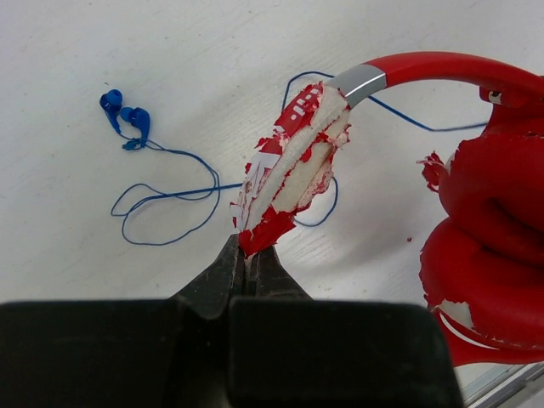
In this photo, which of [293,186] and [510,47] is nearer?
[293,186]

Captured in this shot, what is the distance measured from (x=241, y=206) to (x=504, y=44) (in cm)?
30.8

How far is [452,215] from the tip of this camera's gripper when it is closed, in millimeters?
100

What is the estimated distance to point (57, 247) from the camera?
279 millimetres

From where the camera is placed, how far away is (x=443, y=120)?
291 mm

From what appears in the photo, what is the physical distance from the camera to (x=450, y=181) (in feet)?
0.508

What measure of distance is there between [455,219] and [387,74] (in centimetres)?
9.4

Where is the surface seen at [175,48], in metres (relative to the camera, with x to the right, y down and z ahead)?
(-0.074, -0.131, 0.273)

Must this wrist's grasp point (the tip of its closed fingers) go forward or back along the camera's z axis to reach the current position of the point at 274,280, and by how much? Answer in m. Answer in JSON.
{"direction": "back", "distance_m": 0.055}

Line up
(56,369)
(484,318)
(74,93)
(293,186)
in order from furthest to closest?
(74,93) → (484,318) → (293,186) → (56,369)

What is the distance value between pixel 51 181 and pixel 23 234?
1.99 inches

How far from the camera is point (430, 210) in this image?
29.6 centimetres

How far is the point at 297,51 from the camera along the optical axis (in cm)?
28.0

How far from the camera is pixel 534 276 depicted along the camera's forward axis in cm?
14.9

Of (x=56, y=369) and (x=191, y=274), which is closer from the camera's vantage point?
(x=56, y=369)

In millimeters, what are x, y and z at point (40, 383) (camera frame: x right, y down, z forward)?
(-20, 16, 30)

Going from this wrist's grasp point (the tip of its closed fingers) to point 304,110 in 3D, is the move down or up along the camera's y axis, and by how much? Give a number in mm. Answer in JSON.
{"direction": "up", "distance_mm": 48}

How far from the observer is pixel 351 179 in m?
0.290

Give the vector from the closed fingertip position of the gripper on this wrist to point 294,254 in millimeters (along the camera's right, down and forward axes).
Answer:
(31, 25, 142)

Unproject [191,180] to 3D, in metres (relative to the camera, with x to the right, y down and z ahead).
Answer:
(-0.062, -0.022, 0.282)

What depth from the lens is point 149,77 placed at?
274 mm

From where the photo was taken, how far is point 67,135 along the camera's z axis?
273mm

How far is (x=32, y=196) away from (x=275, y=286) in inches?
10.70

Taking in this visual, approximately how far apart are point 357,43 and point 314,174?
0.221 metres

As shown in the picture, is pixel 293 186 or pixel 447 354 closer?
pixel 447 354

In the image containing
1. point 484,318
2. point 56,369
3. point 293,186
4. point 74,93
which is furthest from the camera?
point 74,93
